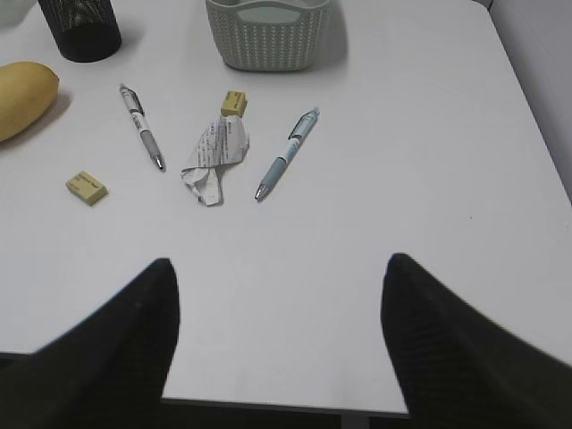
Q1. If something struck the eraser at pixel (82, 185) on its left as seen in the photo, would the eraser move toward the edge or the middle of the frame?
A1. the middle

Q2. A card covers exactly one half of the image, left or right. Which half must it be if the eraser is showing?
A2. right

